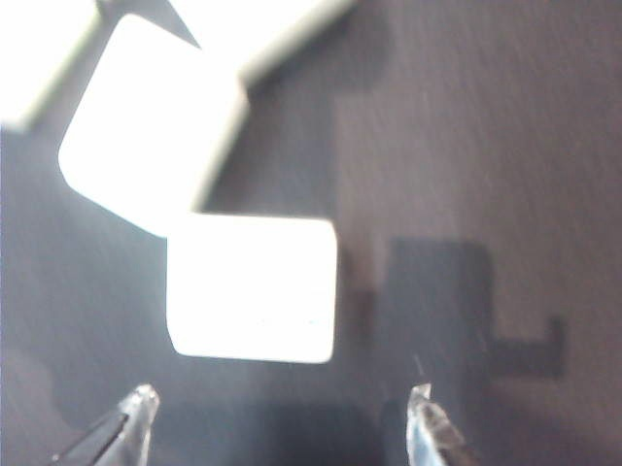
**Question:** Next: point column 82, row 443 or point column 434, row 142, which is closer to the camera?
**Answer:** point column 82, row 443

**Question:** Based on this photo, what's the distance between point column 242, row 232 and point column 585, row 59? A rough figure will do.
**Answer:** about 4 inches

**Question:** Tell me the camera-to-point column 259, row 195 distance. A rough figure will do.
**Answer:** about 6 inches

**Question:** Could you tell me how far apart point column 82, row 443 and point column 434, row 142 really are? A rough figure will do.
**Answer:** about 5 inches

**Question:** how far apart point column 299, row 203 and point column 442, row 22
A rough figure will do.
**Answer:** about 3 inches

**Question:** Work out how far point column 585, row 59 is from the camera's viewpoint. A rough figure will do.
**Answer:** about 5 inches

